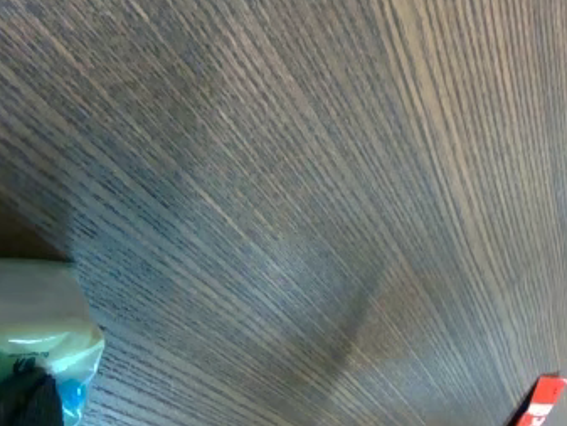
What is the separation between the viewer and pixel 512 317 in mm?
242

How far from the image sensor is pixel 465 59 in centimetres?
14.6

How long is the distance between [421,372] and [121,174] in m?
0.16

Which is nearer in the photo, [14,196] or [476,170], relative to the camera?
[14,196]

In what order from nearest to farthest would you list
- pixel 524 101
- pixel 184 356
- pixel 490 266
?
pixel 184 356, pixel 524 101, pixel 490 266

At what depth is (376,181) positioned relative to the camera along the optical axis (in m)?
0.15

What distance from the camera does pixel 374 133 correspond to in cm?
14.2

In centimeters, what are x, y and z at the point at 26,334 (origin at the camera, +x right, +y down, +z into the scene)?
(-4.2, 2.0, 9.3)

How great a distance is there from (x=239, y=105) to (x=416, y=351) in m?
0.14

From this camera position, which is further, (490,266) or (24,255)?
(490,266)

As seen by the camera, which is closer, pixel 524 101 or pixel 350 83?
pixel 350 83

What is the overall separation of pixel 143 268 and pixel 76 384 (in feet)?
0.10

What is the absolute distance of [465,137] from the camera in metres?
0.16

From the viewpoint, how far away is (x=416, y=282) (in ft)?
0.61

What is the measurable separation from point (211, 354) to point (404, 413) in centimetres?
11.7

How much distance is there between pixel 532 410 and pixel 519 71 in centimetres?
24.1

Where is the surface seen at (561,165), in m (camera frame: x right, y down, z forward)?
(0.106, -0.018, 0.199)

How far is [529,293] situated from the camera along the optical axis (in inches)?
9.43

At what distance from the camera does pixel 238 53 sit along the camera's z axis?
0.366 feet

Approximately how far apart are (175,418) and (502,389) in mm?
192

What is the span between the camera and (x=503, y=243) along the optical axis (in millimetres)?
204

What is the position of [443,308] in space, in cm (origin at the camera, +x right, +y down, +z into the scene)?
(6.1, 3.7, 20.5)

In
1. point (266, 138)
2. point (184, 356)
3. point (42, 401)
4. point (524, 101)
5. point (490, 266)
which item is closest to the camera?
point (42, 401)
